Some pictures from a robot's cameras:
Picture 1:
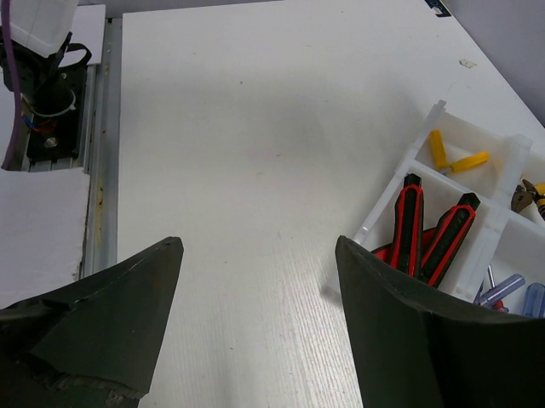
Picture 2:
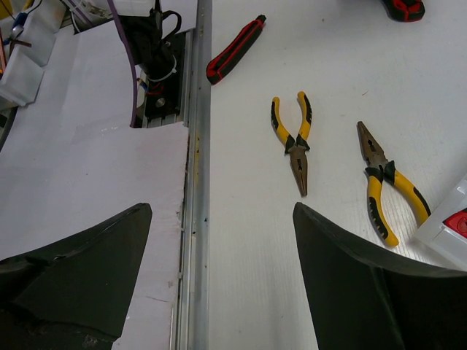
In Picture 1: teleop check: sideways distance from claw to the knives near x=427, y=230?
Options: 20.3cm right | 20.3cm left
20.3cm right
